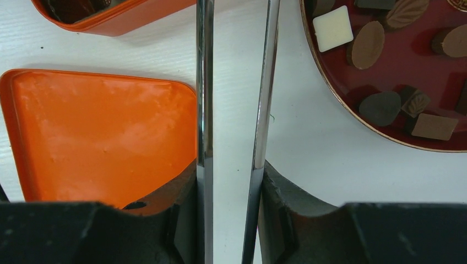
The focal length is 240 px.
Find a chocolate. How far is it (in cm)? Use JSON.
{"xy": [365, 48], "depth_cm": 19.0}
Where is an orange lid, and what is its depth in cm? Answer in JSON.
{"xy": [101, 127], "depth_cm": 23.6}
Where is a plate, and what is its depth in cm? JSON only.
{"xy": [409, 65], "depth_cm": 20.6}
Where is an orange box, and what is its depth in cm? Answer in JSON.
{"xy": [135, 13], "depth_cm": 16.7}
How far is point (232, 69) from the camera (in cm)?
21.7
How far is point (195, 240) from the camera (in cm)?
10.7
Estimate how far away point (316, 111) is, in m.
0.228
